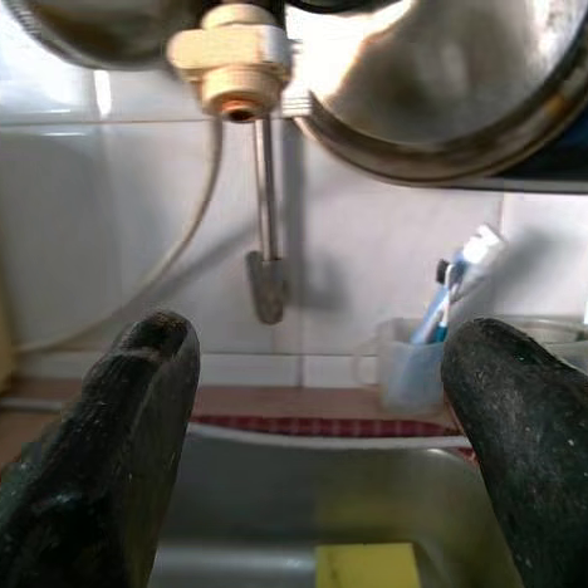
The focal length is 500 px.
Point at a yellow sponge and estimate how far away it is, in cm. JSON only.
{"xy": [353, 572], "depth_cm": 46.6}
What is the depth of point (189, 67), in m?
0.27
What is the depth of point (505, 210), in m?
0.48
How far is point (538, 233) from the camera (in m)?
0.49
